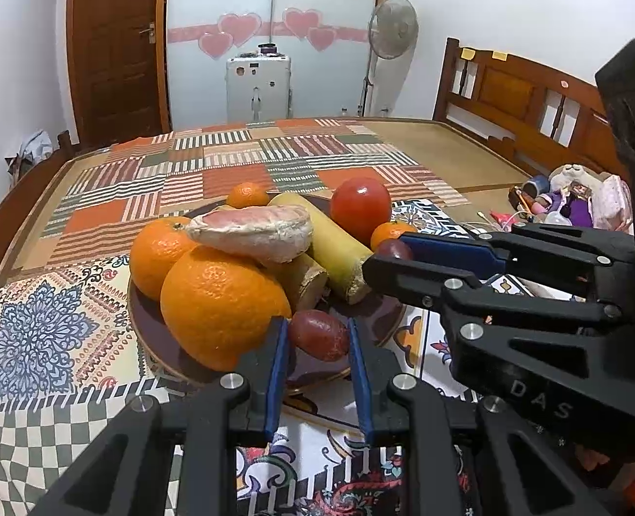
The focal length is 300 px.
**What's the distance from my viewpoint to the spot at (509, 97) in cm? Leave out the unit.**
102.1

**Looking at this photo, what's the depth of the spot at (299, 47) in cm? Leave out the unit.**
166.5

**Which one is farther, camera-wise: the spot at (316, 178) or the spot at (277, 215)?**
spot at (316, 178)

